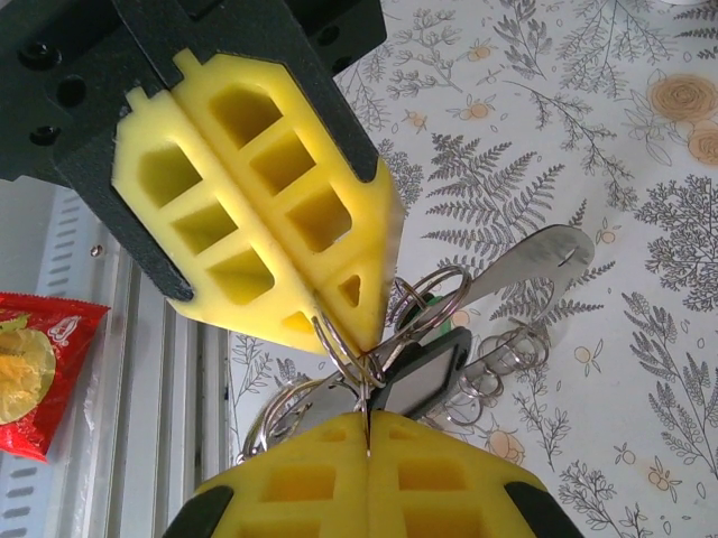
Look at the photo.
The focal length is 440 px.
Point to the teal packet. not in this picture
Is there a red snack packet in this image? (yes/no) yes
